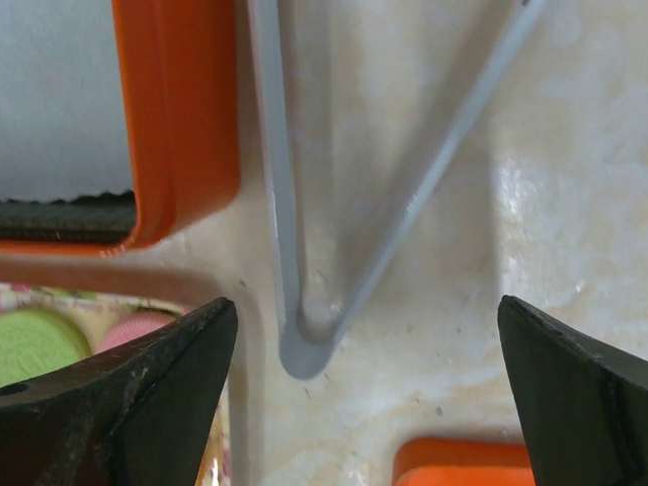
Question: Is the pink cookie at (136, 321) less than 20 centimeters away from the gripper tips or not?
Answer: Yes.

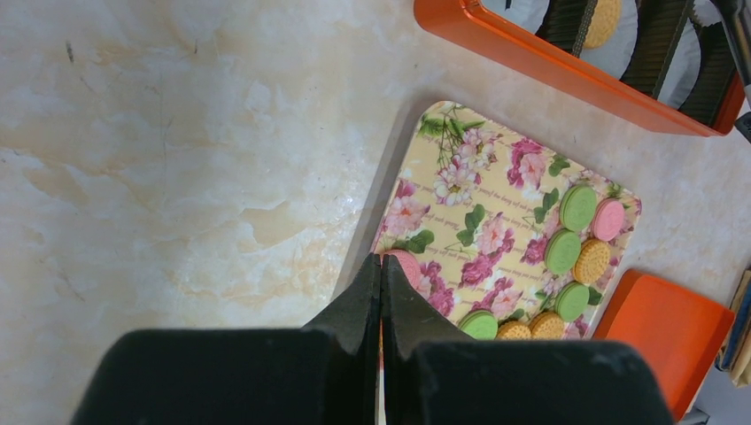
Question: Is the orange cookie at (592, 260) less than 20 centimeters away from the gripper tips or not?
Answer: No.

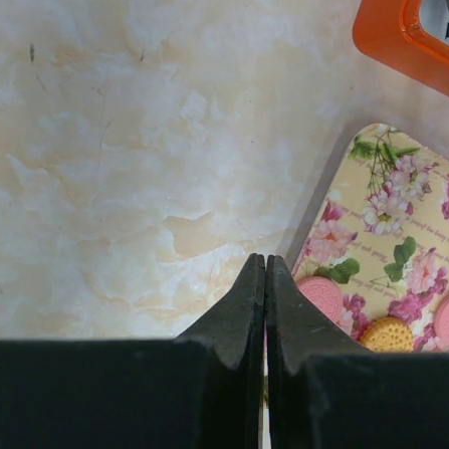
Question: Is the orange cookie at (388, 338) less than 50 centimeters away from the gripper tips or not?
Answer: Yes.

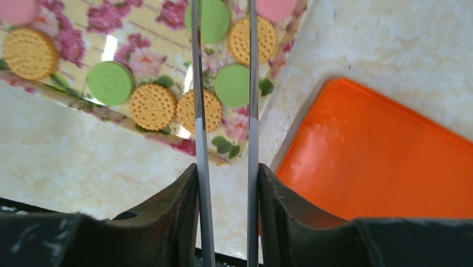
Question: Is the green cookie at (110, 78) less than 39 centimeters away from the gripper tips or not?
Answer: Yes.

